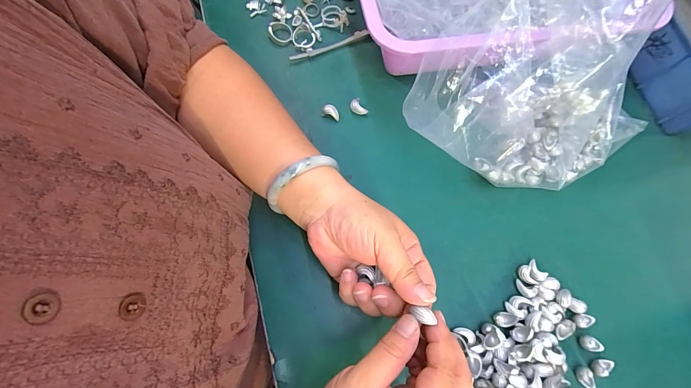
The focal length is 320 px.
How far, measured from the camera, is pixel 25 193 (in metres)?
0.14

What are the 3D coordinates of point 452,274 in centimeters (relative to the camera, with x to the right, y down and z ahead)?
(10.2, 7.7, 31.1)

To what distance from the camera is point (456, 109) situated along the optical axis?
0.985ft

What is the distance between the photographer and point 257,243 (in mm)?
304

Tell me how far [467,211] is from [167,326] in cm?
27.4

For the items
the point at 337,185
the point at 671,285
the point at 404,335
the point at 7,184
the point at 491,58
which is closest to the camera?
the point at 7,184

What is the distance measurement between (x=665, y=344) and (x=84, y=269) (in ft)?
1.51

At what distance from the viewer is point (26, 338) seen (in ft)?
0.45

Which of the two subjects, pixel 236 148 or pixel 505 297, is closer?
pixel 236 148

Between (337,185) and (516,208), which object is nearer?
(337,185)

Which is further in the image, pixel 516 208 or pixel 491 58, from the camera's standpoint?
pixel 516 208

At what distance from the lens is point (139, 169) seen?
0.594 feet

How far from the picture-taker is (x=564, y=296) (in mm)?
302

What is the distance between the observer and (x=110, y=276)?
0.537 feet

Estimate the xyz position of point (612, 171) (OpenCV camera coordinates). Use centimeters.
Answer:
(28.5, -2.4, 34.7)

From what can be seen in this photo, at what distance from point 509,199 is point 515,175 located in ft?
0.08

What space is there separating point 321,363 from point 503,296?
179 mm

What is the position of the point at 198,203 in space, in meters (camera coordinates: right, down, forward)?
(-0.096, 0.006, 0.212)

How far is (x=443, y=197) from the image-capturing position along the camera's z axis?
0.33 meters

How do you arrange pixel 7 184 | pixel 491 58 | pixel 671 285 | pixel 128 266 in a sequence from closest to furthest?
pixel 7 184
pixel 128 266
pixel 491 58
pixel 671 285

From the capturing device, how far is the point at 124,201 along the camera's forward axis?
17.1 cm

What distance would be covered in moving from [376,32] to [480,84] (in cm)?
10.2

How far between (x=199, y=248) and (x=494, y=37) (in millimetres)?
287
